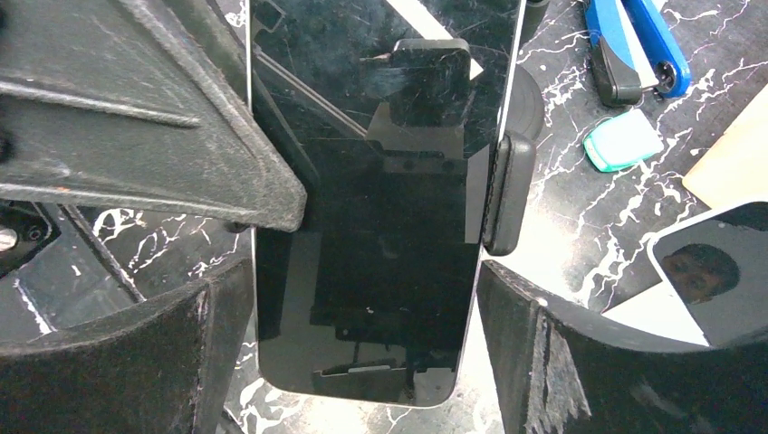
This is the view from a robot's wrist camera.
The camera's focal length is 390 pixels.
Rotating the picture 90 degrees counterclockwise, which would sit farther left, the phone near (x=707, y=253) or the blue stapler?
the blue stapler

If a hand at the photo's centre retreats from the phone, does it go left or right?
left

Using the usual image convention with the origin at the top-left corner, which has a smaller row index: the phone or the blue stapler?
the blue stapler

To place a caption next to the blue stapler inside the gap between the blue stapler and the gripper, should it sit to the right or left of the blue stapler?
left

